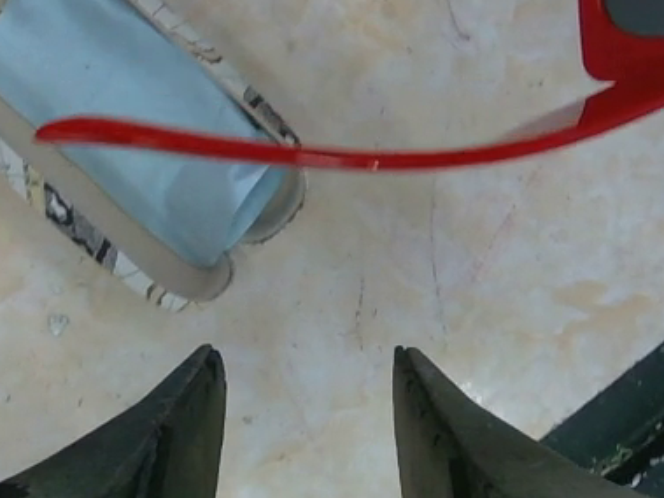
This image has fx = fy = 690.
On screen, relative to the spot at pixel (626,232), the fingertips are lower.
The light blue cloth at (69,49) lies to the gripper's left.
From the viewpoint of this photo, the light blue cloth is 283 mm away.
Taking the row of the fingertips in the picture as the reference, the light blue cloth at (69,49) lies above it.
